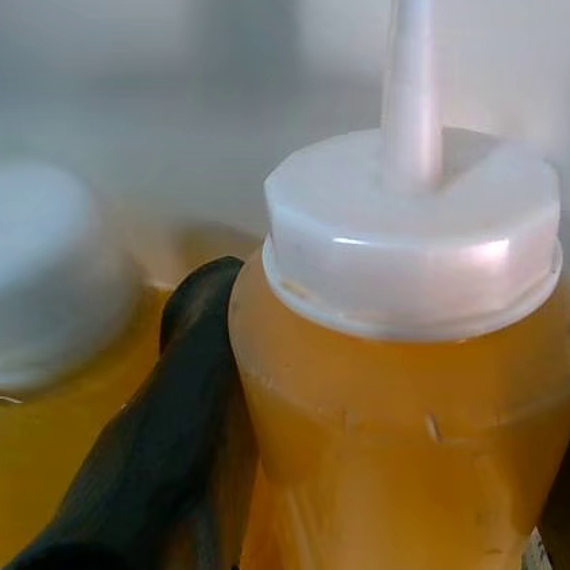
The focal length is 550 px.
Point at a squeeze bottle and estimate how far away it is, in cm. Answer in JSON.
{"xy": [411, 340], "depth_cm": 5.8}
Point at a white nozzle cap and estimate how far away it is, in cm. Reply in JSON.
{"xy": [361, 255], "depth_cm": 5.5}
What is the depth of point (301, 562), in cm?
7.7
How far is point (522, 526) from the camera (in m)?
0.070
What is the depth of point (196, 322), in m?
0.070
